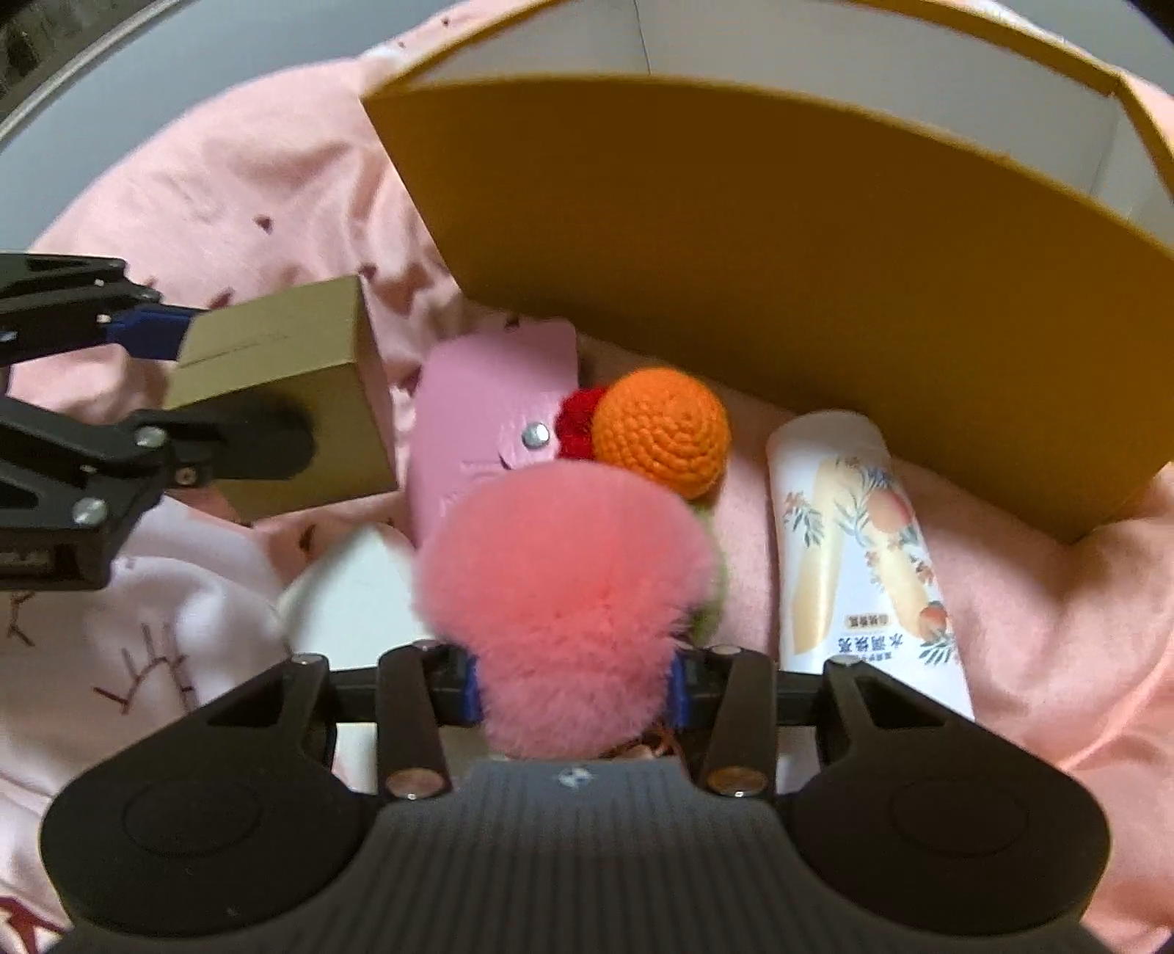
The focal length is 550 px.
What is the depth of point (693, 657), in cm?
9.8
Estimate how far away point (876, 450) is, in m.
0.152
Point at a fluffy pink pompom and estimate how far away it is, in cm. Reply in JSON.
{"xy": [569, 574], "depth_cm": 10.2}
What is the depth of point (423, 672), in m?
0.090
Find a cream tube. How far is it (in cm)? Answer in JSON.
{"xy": [858, 584], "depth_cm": 13.0}
